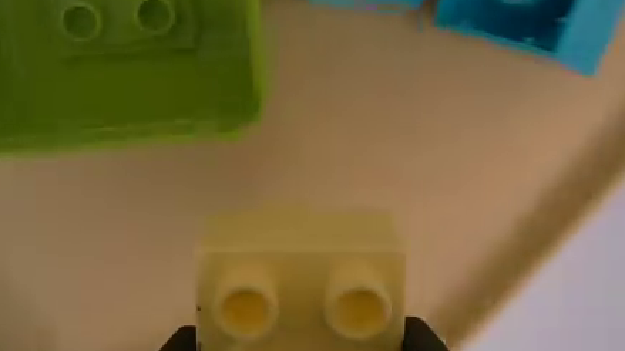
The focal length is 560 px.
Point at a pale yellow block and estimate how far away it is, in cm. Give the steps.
Location: (301, 282)
Edges: (198, 337), (400, 337)
Apparent size = 400 - 198 = 202 px
True size ≈ 3.2 cm
Depth = focal length · true size / apparent size = 560 · 3.2 / 202 = 8.9 cm
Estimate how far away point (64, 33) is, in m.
0.123
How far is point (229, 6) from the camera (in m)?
0.122
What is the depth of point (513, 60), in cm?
14.8
